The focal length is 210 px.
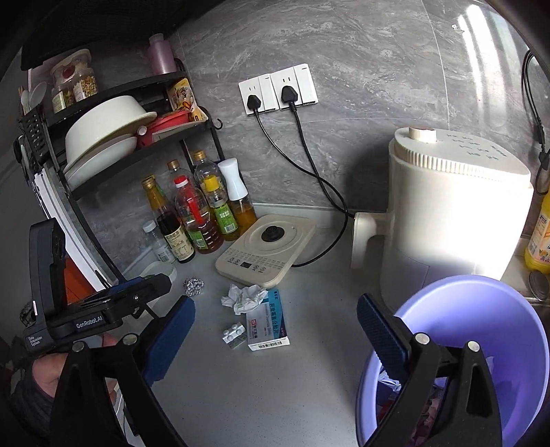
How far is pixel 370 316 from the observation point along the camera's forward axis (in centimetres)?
8.9

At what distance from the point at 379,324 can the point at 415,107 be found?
0.389 m

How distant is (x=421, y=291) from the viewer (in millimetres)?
143

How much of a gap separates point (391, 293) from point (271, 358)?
0.685ft

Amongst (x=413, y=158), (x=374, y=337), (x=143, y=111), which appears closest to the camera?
(x=374, y=337)

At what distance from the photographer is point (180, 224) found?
0.527 metres

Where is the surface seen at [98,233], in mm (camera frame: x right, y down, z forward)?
(-467, -6, 415)

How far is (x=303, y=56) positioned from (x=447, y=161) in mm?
346

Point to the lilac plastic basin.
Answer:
(481,309)

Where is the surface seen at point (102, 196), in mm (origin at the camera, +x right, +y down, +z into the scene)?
(-452, -104, 410)

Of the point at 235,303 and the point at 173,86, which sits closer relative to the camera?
the point at 235,303

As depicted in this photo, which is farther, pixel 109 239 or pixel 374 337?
pixel 109 239

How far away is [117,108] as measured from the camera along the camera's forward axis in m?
0.239

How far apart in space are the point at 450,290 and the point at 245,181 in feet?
1.814

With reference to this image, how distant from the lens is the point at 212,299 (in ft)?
1.393

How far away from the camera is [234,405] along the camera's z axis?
0.762ft

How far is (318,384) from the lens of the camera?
0.785 feet

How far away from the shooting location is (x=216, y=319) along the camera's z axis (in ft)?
1.236
